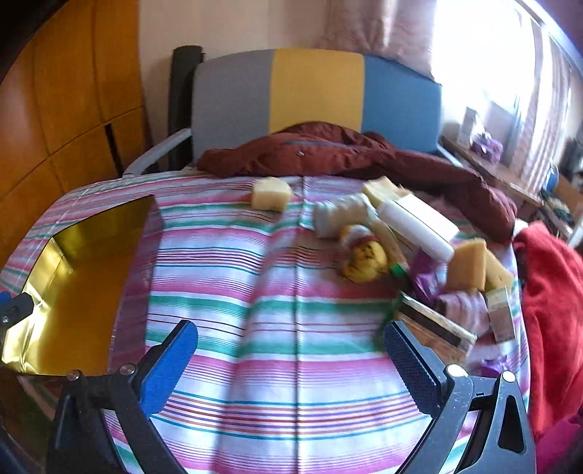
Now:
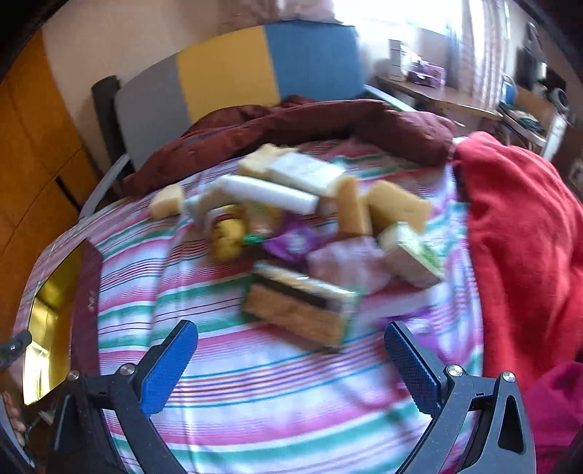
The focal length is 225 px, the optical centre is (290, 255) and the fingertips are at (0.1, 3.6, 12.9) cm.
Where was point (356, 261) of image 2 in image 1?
[475, 311]
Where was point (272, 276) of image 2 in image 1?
[420, 310]
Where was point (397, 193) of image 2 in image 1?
[495, 261]
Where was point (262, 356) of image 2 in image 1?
[395, 384]
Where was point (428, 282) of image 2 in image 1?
[505, 337]
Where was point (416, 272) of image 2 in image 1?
[502, 328]
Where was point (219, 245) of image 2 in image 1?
[367, 265]
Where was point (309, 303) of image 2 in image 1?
[445, 340]
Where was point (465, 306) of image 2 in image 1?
[521, 360]
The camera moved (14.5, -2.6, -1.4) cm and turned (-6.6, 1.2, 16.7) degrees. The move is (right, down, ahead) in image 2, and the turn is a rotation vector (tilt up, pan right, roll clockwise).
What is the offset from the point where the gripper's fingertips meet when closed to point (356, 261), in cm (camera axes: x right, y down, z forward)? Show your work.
Same point in image 1: (475, 311)
Lens distortion: too large to triangulate
Depth: about 19.8 cm
Right of the camera: about 6.0 cm
Down from the camera: about 0.5 cm
Offset = (right, down, depth) - fingertips = (6.0, 0.5, 19.8) - (0.1, 3.6, 12.9) = (5.9, -3.1, 6.9) cm
Would closing now pinch that exact spot? no
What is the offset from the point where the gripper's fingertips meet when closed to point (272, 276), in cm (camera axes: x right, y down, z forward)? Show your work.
Same point in image 1: (420, 310)
Lens distortion: too large to triangulate
Depth: about 20.8 cm
Right of the camera = (x - centre x) * depth / focal length = (272 - 290) * 20.8 / 225 = -1.7 cm
Down from the camera = (y - centre y) * depth / focal length = (276 - 255) * 20.8 / 225 = 1.9 cm
Offset = (right, down, depth) - fingertips = (-1.7, 1.9, 20.8) - (0.1, 3.6, 12.9) = (-1.8, -1.7, 7.9) cm
Would closing now pinch that exact spot? no
